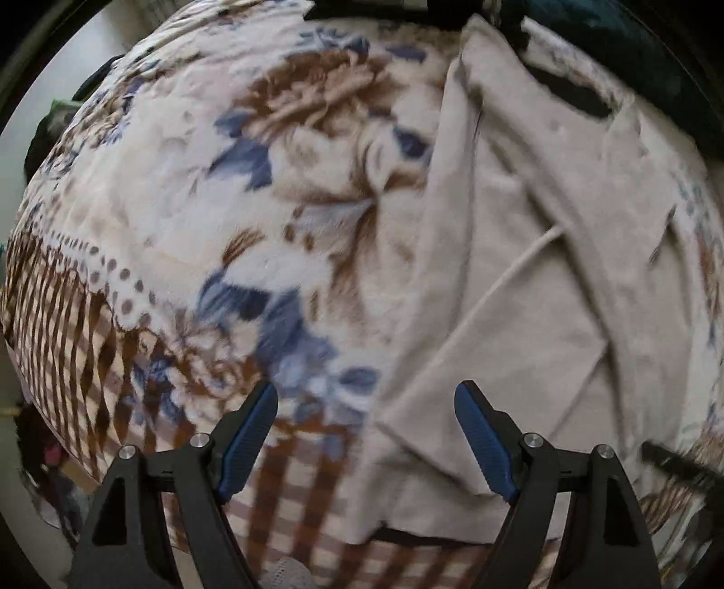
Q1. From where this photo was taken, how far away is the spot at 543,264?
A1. Roughly 0.133 m.

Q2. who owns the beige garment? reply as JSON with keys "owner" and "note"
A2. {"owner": null, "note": "can't tell the owner from the photo"}

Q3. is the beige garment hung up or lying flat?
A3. It's lying flat on the bedding.

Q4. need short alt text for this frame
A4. Gripper over clothing on a patterned blanket

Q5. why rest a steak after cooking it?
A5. Resting helps the meat hold on to its juices when you cut it.

